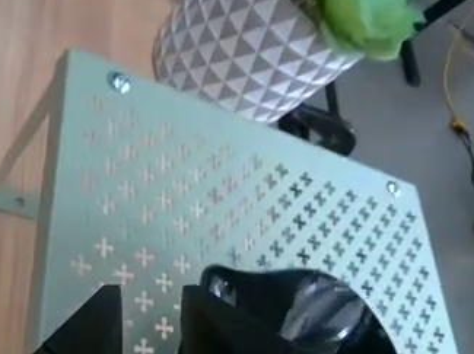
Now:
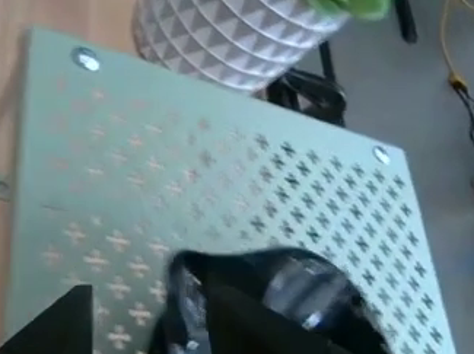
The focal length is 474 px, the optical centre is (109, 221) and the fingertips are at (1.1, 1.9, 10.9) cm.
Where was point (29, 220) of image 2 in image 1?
[62, 233]
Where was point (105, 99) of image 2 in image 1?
[137, 122]
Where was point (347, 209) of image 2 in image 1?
[362, 239]
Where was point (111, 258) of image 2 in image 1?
[138, 273]
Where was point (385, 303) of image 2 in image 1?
[398, 334]
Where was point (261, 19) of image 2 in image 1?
[279, 55]
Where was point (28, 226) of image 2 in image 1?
[60, 238]
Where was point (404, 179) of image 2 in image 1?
[416, 214]
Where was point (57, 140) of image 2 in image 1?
[90, 159]
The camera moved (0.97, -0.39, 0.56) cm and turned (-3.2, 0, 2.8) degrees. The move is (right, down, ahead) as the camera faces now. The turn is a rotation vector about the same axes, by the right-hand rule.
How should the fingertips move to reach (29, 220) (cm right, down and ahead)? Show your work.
Same point in image 1: (62, 233)
Lens distortion: small
Without the rotation = (62, 233) rotated by (3.2, 0, -2.8) degrees = (62, 209)
Shift in x = 62 - 29 = 33 px
Pixels from centre = 62 - 109 = -47 px
Depth = (focal length * move right - pixels from centre * move ahead) / shift = (474 * 0.97 - (-47) * 0.56) / 33 = (459.78 - (-26.32)) / 33 = 486.1 / 33 = 14.7 cm
Right of the camera = (x - centre x) * depth / focal length = (29 - 109) * 14.7 / 474 = -2.5 cm
Down from the camera = (y - centre y) * depth / focal length = (220 - 221) * 14.7 / 474 = 0.0 cm
Offset = (right, down, depth) - fingertips = (-2.5, 0.0, 14.7) - (1.1, 1.9, 10.9) = (-3.6, -1.9, 3.8) cm
If I closed now, would that point be between the fingertips? no
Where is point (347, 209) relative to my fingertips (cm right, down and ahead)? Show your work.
Same point in image 1: (362, 239)
Lens distortion: small
Without the rotation = (362, 239) rotated by (3.2, 0, -2.8) degrees = (362, 200)
Shift in x = 362 - 347 = 15 px
Pixels from centre = 362 - 109 = 253 px
Depth = (focal length * move right - pixels from centre * move ahead) / shift = (474 * 0.97 - 253 * 0.56) / 15 = (459.78 - 141.68) / 15 = 318.1 / 15 = 21.2 cm
Right of the camera = (x - centre x) * depth / focal length = (347 - 109) * 21.2 / 474 = 10.6 cm
Down from the camera = (y - centre y) * depth / focal length = (209 - 221) * 21.2 / 474 = -0.5 cm
Offset = (right, down, depth) - fingertips = (10.6, -0.5, 21.2) - (1.1, 1.9, 10.9) = (9.5, -2.4, 10.3) cm
If I closed now, would that point be between the fingertips? no
